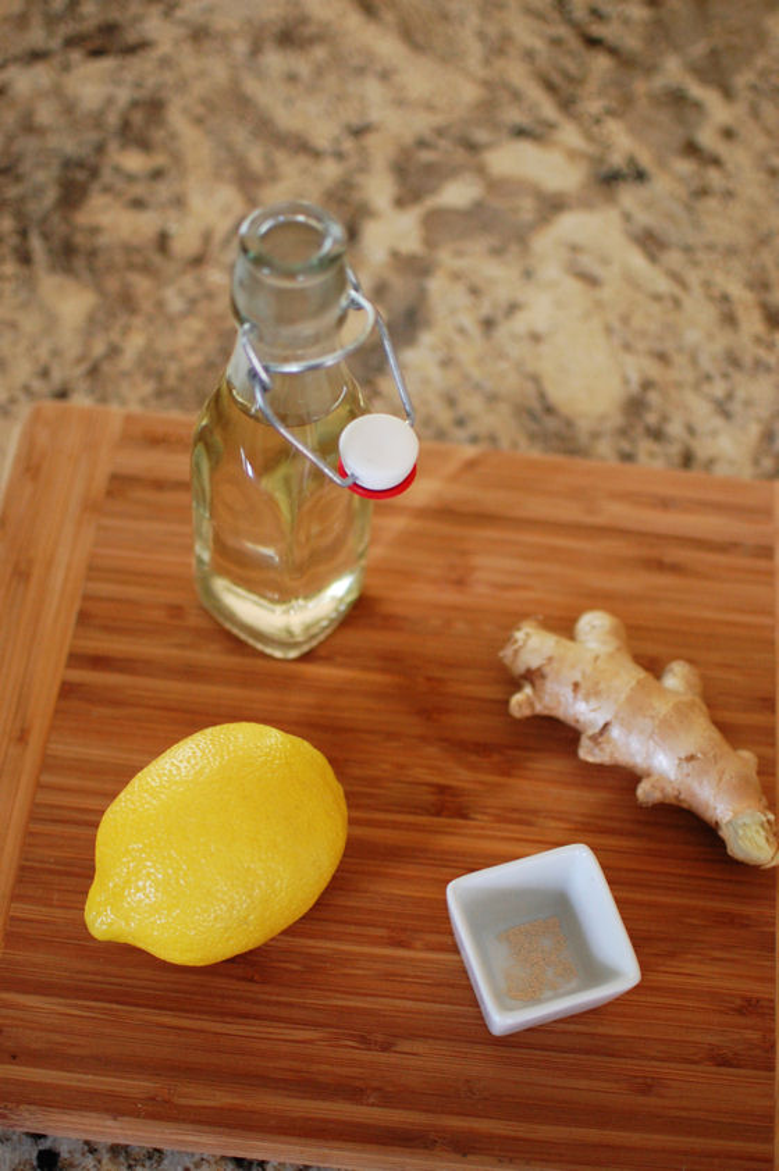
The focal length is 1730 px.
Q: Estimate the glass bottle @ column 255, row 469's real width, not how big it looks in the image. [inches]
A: I'd say 1.8 inches.
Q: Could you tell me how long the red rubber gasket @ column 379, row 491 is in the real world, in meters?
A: Probably 0.022 meters.
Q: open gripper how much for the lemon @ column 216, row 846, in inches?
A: Probably around 2.6 inches.
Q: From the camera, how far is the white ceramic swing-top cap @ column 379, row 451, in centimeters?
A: I'd say 52.8 centimeters.
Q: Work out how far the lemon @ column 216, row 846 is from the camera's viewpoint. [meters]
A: Looks like 0.537 meters.
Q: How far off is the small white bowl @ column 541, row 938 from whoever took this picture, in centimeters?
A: Looks like 57.4 centimeters.
